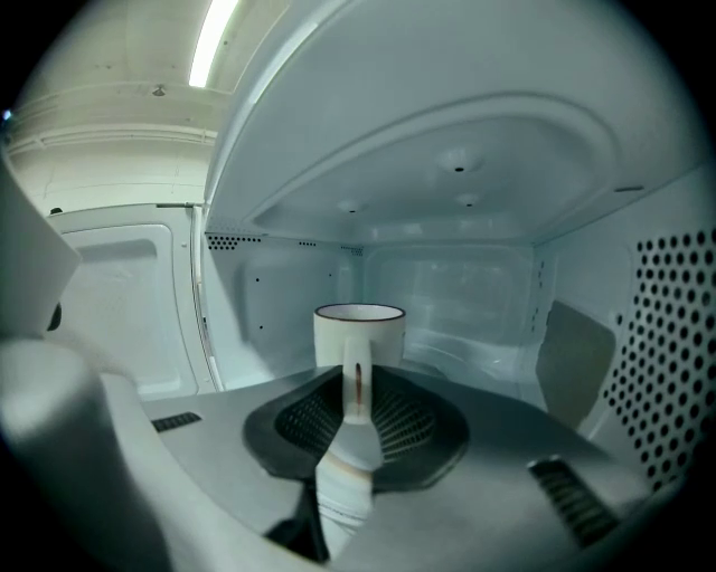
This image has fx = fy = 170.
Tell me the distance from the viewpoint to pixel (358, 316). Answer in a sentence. In this image, the depth of pixel (358, 316) is roughly 15.6 centimetres.
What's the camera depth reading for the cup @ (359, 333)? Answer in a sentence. From the lens, the cup @ (359, 333) is about 11.3 centimetres away.
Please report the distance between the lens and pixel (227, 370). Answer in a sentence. The picture puts pixel (227, 370) at a depth of 15.7 centimetres.
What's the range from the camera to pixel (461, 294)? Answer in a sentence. In camera coordinates, pixel (461, 294) has a depth of 23.2 centimetres.
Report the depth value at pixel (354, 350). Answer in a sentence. The camera is separated from pixel (354, 350) by 10.6 centimetres.
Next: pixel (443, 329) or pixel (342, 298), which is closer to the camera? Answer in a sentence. In the depth comparison of pixel (443, 329) and pixel (342, 298), the closer one is pixel (443, 329).
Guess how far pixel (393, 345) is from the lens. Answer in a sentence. In this image, the depth of pixel (393, 345) is roughly 11.6 centimetres.
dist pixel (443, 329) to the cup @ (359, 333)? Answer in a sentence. Between pixel (443, 329) and the cup @ (359, 333), the distance is 19.9 centimetres.
